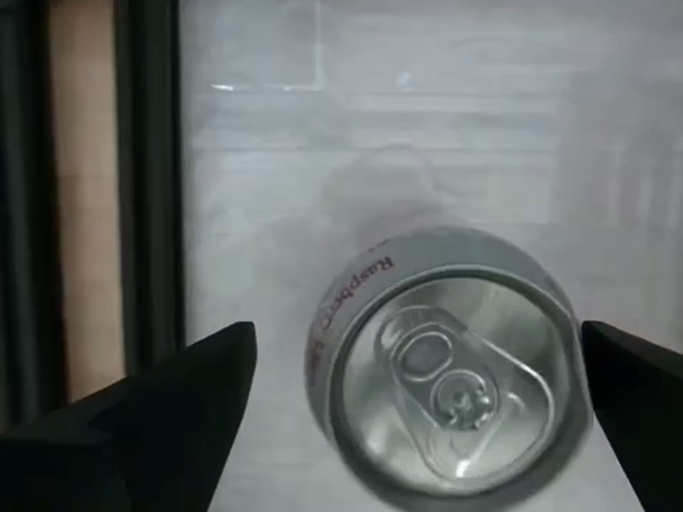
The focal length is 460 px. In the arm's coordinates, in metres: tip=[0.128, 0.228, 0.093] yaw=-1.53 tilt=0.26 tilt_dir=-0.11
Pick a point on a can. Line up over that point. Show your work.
Can: at (448, 373)
Spot straight below the gripper: (412, 341)
Offset right in the picture ≈ 0.007 m
Offset up in the picture ≈ -0.006 m
Picture right, in the arm's axes = (cos(yaw), sin(yaw)) = (cos(-1.53), sin(-1.53)) = (0.041, -0.999)
Picture up, in the arm's axes = (-sin(yaw), cos(yaw)) = (0.999, 0.041)
Move = offset right × picture right + offset up × picture up = 0.007 × (0.041, -0.999) + (-0.006) × (0.999, 0.041) = (-0.006, -0.007) m
Goal = tip + move = (0.128, 0.228) + (-0.006, -0.007) = (0.122, 0.221) m
Length of the move = √((-0.006)² + (-0.007)²) = 0.009 m
Lined up before the move (within 0.02 m)? 0.009 < 0.02, so yes
